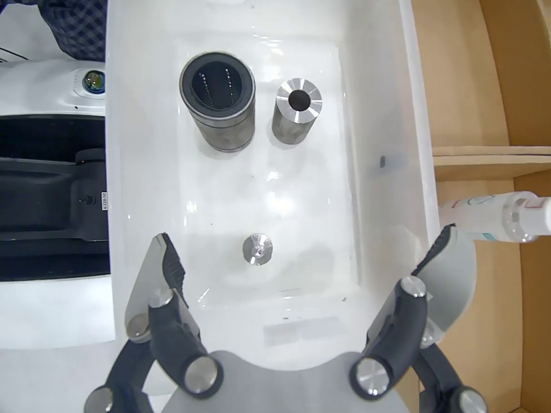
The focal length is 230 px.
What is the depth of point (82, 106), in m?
0.387
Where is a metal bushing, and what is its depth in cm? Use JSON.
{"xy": [216, 83], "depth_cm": 17.0}
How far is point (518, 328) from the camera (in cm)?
26.8
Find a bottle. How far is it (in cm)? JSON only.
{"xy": [520, 216], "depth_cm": 15.3}
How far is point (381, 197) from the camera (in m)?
0.196
